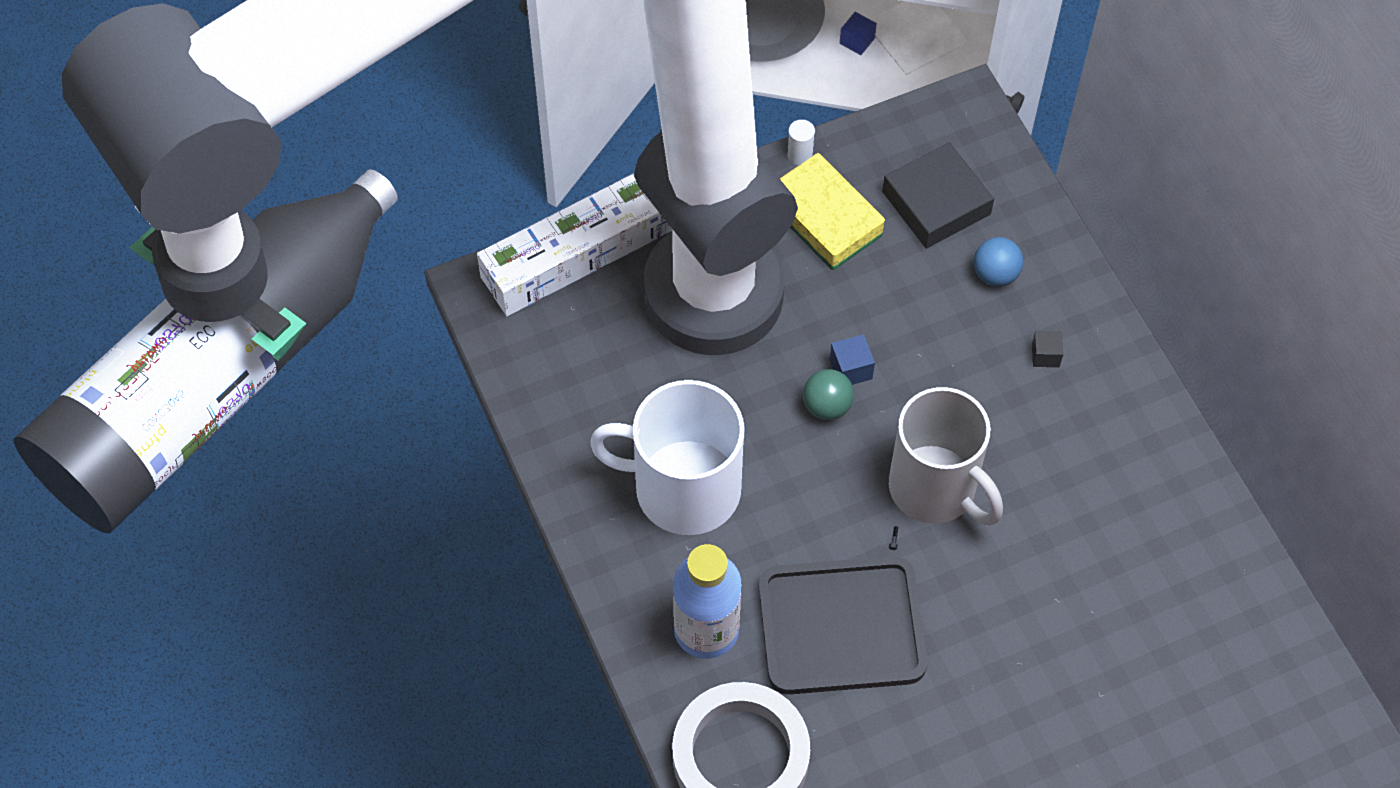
The camera sees the tray near (842, 625) at a depth of 1.80m.
A straight line from the tray near (842, 625) to the box near (570, 245) would be 0.41m long.
From the lens, the bottle near (196, 364) is about 1.48m away.
The depth of the ball near (828, 394) is 1.86m.
The range from the camera to the box near (570, 245) is 1.93m.
